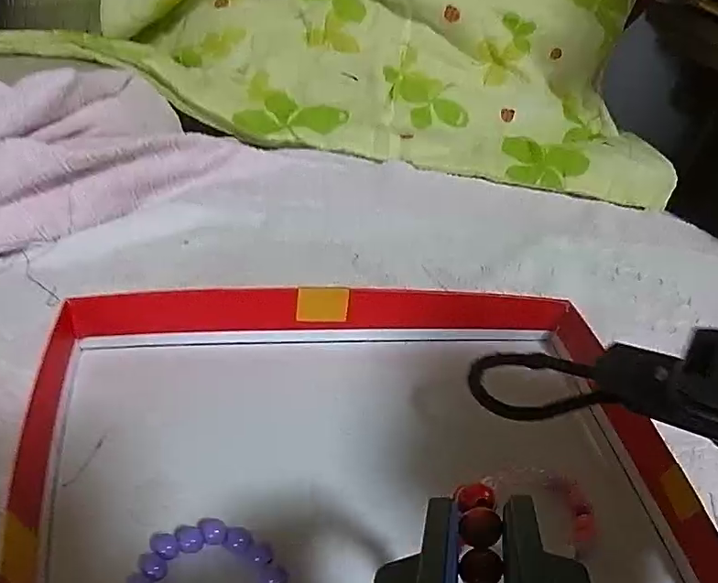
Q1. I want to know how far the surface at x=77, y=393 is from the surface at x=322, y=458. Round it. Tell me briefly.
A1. Around 11 cm.

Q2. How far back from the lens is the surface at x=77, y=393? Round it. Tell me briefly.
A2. 23 cm from the camera.

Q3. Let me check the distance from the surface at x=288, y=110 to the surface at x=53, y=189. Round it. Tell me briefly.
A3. Roughly 25 cm.

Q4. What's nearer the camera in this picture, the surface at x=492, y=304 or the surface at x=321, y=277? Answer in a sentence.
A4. That would be the surface at x=492, y=304.

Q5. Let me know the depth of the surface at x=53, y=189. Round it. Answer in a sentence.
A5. I'd estimate 35 cm.

